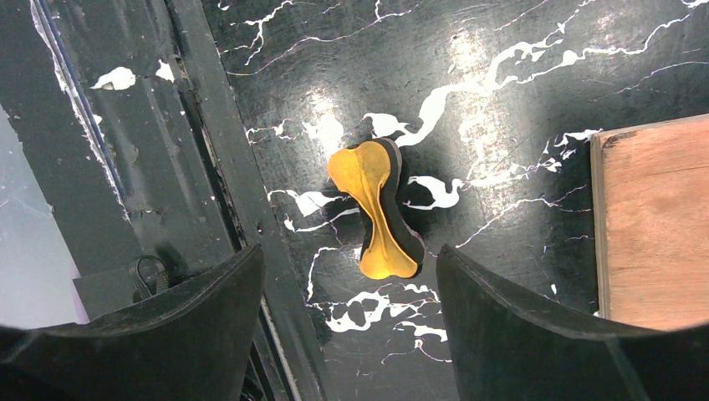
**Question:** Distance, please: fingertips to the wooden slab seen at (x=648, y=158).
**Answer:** 15.6 cm.

